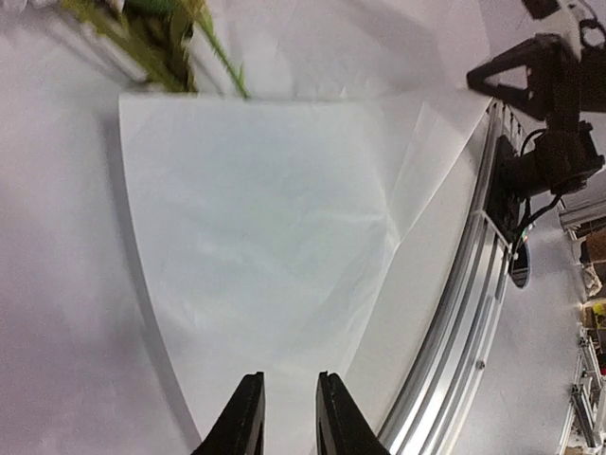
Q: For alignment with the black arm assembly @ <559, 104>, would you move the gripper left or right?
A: Right
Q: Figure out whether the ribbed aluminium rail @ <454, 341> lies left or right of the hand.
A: Right
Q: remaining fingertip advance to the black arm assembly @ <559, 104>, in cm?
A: ~14.9 cm
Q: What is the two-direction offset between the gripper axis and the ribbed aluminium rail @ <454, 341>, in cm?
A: 15.7 cm to the right and 13.8 cm down
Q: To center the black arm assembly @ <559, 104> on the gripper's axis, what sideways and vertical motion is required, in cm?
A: 21.3 cm to the right and 9.2 cm up
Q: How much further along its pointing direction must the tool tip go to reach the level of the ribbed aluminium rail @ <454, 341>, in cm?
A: ~13.7 cm
